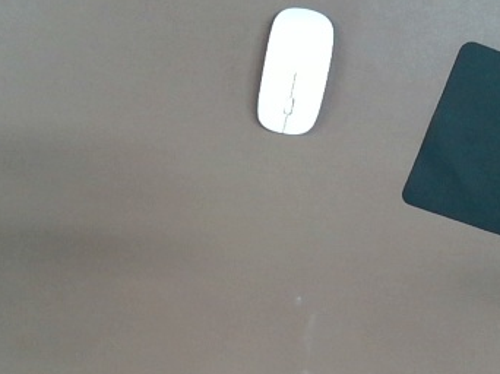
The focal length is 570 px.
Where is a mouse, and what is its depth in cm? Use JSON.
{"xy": [300, 44], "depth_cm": 49.8}
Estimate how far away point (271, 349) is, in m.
0.59
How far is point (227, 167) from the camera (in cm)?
54.3
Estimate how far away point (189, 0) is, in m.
0.51
